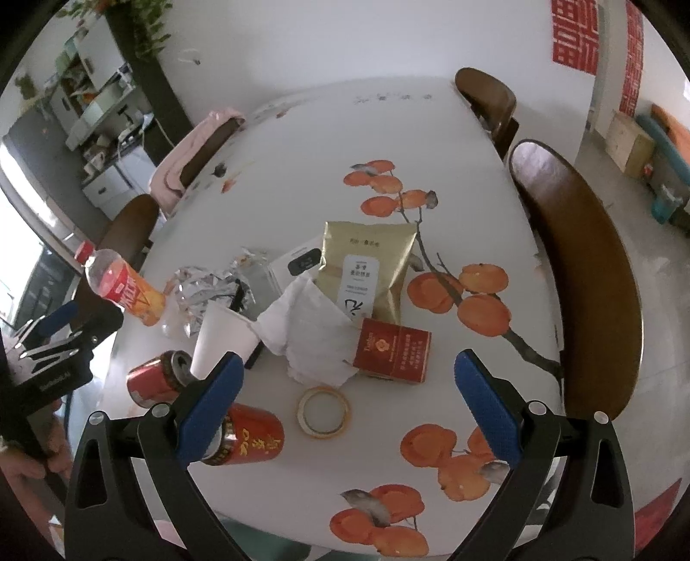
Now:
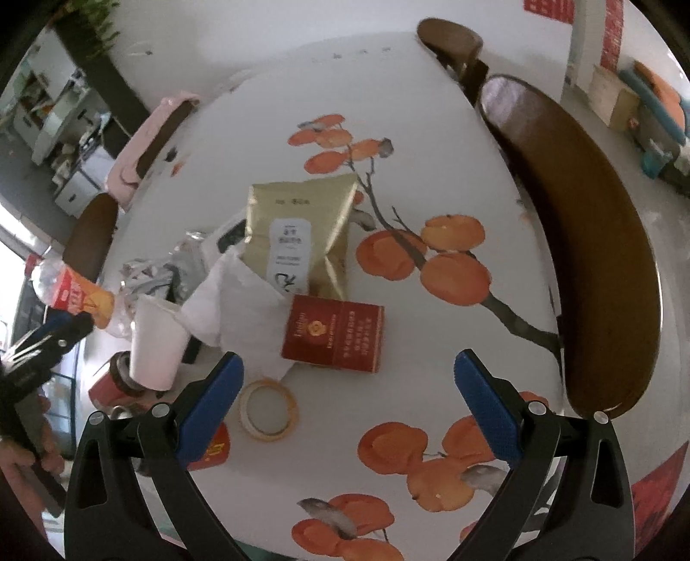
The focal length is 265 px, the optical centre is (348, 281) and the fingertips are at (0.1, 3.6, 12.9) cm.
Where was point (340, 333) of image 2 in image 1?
[398, 350]
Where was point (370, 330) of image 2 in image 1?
[421, 350]
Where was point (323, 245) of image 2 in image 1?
[387, 281]
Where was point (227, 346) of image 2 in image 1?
[292, 355]
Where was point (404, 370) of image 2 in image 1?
[442, 383]
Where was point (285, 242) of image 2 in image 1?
[356, 275]
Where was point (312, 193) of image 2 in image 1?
[381, 237]
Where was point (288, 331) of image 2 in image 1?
[359, 346]
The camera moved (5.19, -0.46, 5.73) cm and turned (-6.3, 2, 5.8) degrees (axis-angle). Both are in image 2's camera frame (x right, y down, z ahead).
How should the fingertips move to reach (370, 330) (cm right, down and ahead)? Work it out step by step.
In image 1: (421, 350)
Lens distortion: too large to triangulate
Depth ~ 20.3 cm
Right of the camera = (x - centre x) * depth / focal length = (370 - 348) * 20.3 / 265 = 1.7 cm
Down from the camera = (y - centre y) * depth / focal length = (330 - 281) * 20.3 / 265 = 3.8 cm
From the fingertips = (right, down, depth) - fingertips = (1.7, 3.8, 20.3) - (0.1, 3.6, 12.9) = (1.6, 0.2, 7.4) cm
Between the fingers? no
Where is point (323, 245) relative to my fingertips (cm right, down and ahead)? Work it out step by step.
In image 1: (387, 281)
Lens distortion: small
Corrected for the turn = (387, 281) rotated by (6.3, -2, -5.8) degrees = (376, 248)
Shift in x = 376 - 323 = 53 px
Pixels from centre = 376 - 348 = 28 px
Depth = (focal length * move right - pixels from centre * move ahead) / shift = (265 * 5.19 - 28 * 5.73) / 53 = (1375.35 - 160.44) / 53 = 1214.91 / 53 = 22.9 cm
Right of the camera = (x - centre x) * depth / focal length = (323 - 348) * 22.9 / 265 = -2.2 cm
Down from the camera = (y - centre y) * depth / focal length = (245 - 281) * 22.9 / 265 = -3.1 cm
From the fingertips = (right, down, depth) - fingertips = (-2.2, -3.1, 22.9) - (0.1, 3.6, 12.9) = (-2.3, -6.7, 10.0) cm
Between the fingers? no
